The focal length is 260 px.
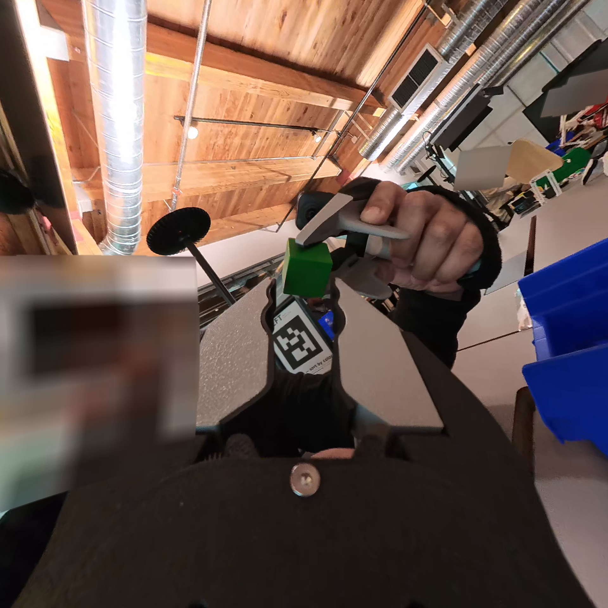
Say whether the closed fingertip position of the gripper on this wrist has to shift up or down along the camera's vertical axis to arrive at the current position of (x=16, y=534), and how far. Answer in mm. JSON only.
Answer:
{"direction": "down", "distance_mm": 208}

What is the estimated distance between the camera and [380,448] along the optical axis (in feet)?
0.19

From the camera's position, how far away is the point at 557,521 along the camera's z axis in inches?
7.40

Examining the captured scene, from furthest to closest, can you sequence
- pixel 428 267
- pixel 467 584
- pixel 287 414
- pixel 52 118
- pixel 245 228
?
pixel 245 228 → pixel 52 118 → pixel 287 414 → pixel 428 267 → pixel 467 584

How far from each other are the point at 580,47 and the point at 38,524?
27.262 ft

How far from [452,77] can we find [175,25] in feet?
17.25

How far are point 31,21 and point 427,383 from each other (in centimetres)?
211.9

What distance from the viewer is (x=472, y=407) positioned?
0.07 meters

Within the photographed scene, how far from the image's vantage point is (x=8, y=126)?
156.6cm

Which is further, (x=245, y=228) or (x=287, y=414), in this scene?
(x=245, y=228)

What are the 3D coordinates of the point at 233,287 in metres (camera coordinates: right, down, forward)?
(-1.299, -0.314, 4.723)

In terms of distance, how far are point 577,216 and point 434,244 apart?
92.7 centimetres

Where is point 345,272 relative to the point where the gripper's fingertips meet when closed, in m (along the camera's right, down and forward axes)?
(0.033, -0.010, 0.049)

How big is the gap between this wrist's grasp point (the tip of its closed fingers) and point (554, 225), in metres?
1.07

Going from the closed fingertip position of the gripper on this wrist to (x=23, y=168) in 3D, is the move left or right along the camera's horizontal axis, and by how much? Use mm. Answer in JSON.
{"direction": "left", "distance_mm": 1945}

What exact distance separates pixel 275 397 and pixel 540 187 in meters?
1.86

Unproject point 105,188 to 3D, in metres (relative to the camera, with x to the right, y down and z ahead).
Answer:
(-1.524, -0.888, 1.963)

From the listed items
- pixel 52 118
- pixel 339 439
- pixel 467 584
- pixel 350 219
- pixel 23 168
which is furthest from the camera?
pixel 23 168

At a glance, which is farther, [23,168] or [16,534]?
[23,168]

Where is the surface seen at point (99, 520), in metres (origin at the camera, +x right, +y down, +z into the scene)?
(-0.038, 0.040, 0.047)

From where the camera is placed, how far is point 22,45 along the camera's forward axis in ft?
3.23

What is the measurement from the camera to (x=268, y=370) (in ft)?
0.26

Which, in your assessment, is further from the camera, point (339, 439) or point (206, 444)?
point (339, 439)

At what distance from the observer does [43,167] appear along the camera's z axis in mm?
1527

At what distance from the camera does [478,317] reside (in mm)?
586

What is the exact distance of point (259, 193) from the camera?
15.467 feet

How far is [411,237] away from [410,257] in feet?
0.06
